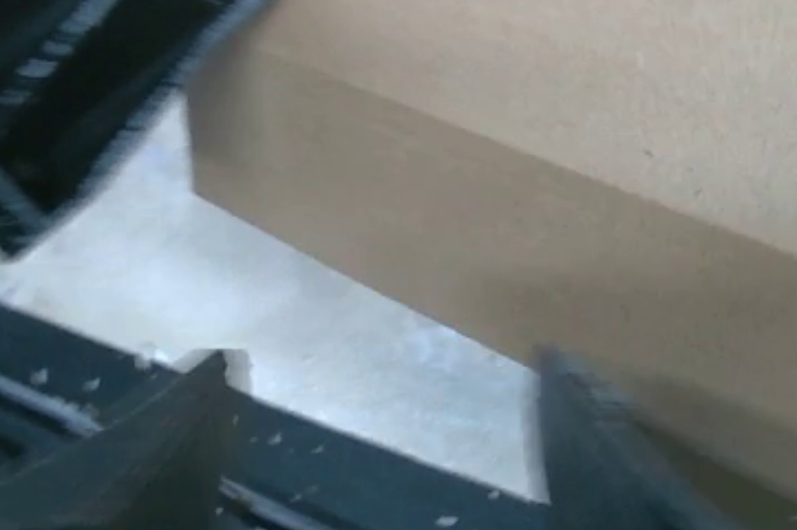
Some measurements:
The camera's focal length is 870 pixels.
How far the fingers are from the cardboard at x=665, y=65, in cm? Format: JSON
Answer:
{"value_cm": 6.9}
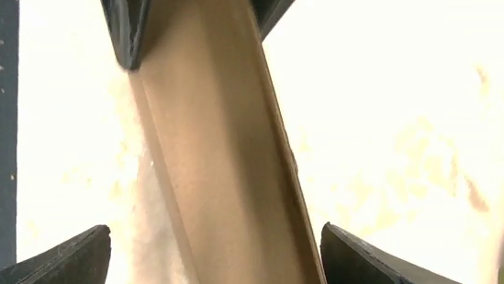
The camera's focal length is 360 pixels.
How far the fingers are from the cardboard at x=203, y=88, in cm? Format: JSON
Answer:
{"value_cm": 5.7}
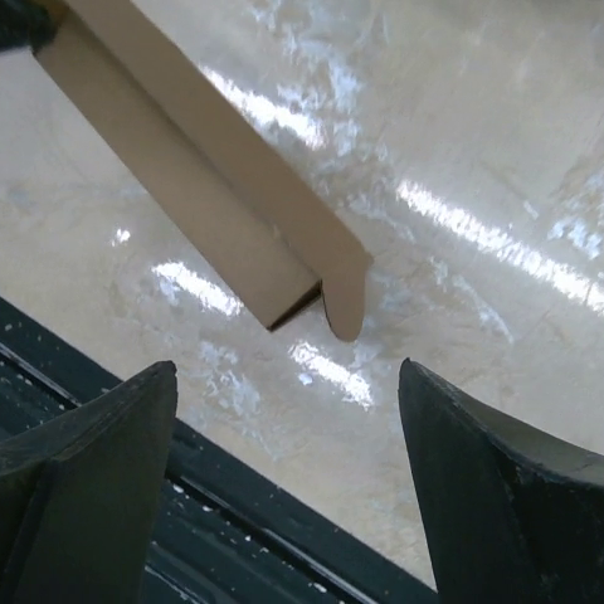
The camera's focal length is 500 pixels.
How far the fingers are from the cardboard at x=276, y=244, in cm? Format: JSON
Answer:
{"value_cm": 7.9}
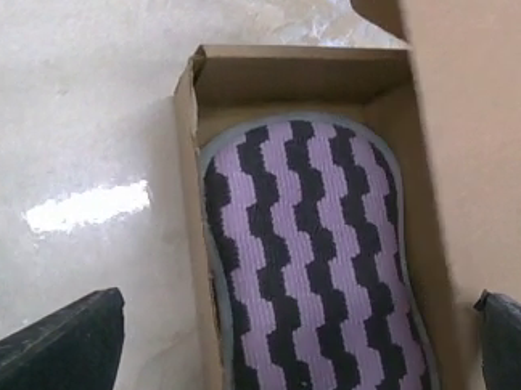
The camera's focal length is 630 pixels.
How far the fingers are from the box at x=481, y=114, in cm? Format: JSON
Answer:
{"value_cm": 6.8}
